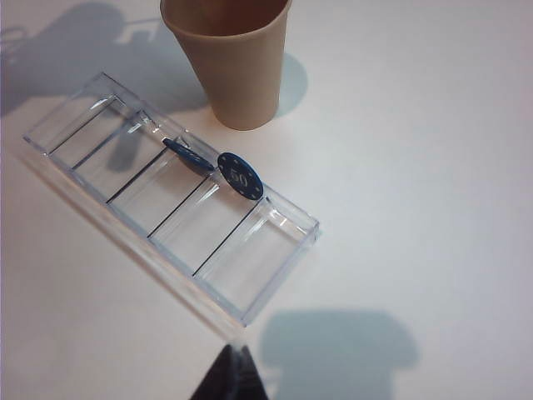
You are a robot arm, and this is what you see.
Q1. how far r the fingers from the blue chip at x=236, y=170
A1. I estimate 6.2 inches.

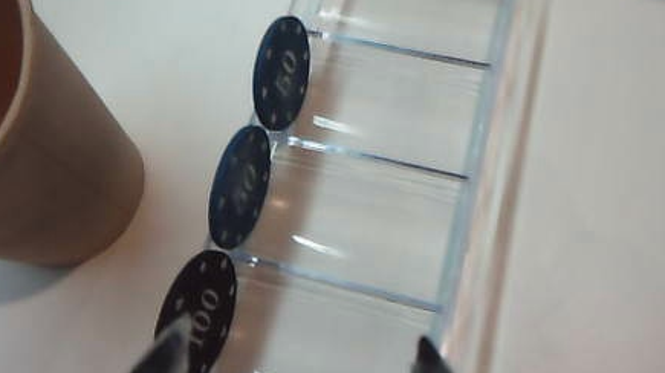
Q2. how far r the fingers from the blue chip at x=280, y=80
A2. I estimate 5.4 inches.

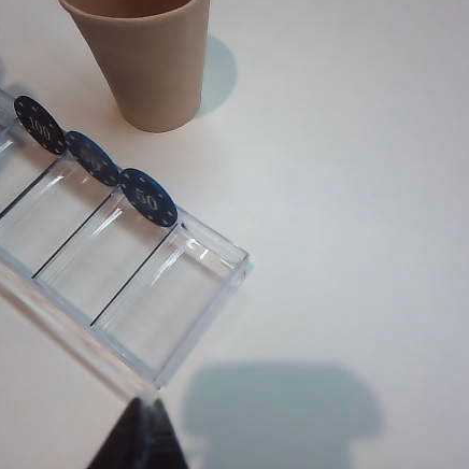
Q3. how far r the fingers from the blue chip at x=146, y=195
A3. I estimate 6.3 inches.

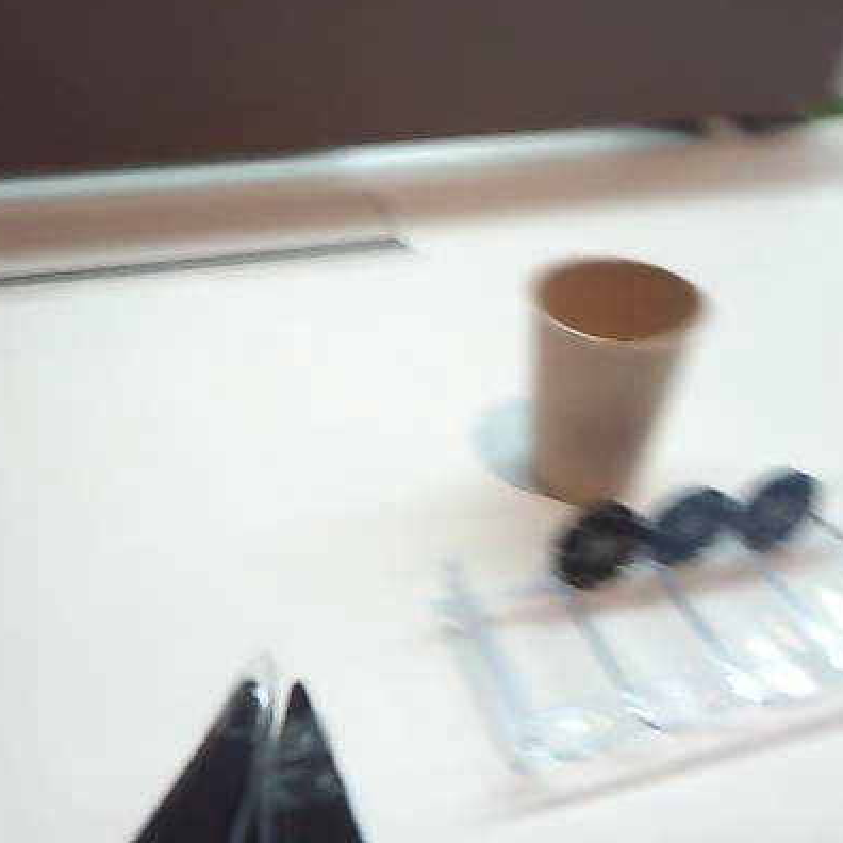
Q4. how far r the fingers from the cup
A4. I estimate 14.0 inches.

